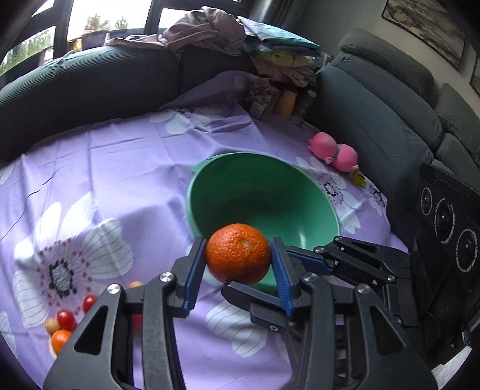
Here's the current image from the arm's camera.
Input: Would recording the width of the pink plush toy in place of the width of the small orange at [237, 249] underestimate or overestimate the true width of the small orange at [237, 249]?
Output: overestimate
Input: To move the view from the pink plush toy over to the small orange at [237, 249], should the camera pan left or right?
Output: left
Input: Is it a mistake to try to cover the small orange at [237, 249] with a cloth cut exactly to the outline of the pink plush toy?
Output: no
Input: Under the convention that brightness falls off with distance from the lens in a depth image, which object shows up more brightly, the small orange at [237, 249] or the pink plush toy?
Output: the small orange
Input: In the camera image, which one lacks the other on its left side: the pink plush toy or the small orange at [237, 249]?
Output: the small orange
Input: Considering only the small orange at [237, 249] and the pink plush toy, is the pink plush toy in the background or the foreground?
Output: the background
